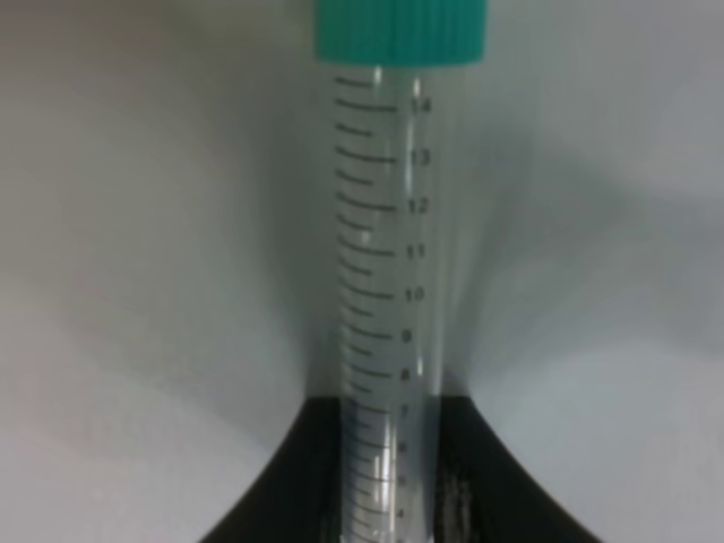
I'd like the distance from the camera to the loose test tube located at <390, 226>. 0.092 metres
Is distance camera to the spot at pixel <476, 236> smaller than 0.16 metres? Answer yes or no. yes
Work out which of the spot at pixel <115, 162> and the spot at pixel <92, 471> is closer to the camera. the spot at pixel <115, 162>
